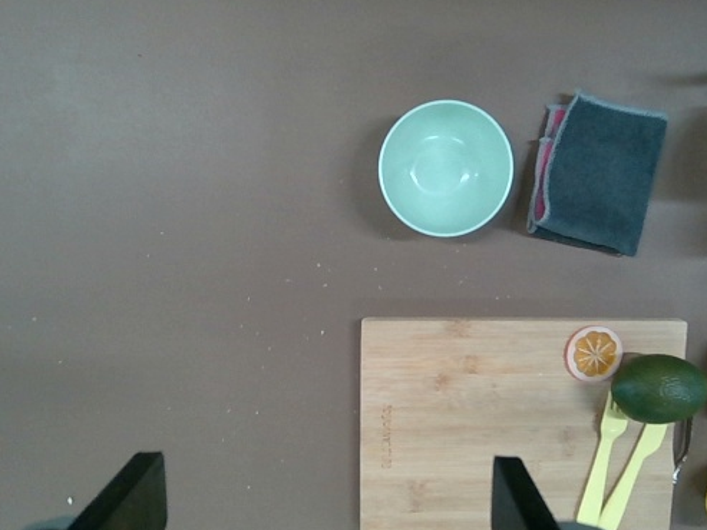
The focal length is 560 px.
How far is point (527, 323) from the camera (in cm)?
55.4
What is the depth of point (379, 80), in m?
0.534
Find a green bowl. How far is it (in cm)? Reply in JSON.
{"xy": [445, 156], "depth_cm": 52.9}
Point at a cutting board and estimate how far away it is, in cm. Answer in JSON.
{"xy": [461, 393], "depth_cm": 56.1}
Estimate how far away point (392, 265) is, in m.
0.557
